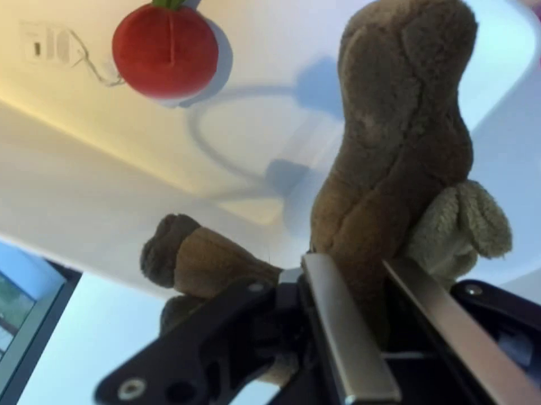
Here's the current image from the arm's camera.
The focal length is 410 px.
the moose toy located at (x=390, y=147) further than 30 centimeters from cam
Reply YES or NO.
NO

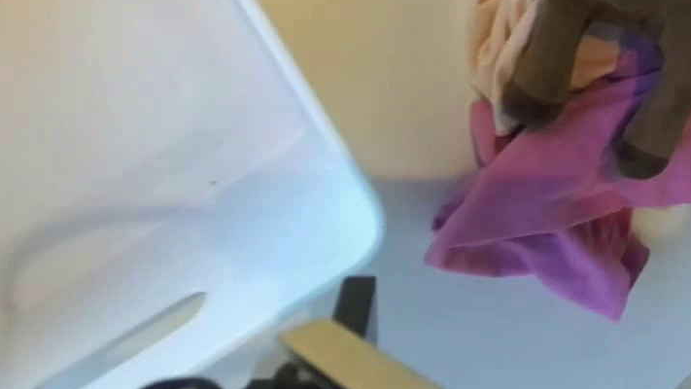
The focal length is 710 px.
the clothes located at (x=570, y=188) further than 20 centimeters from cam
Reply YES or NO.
YES

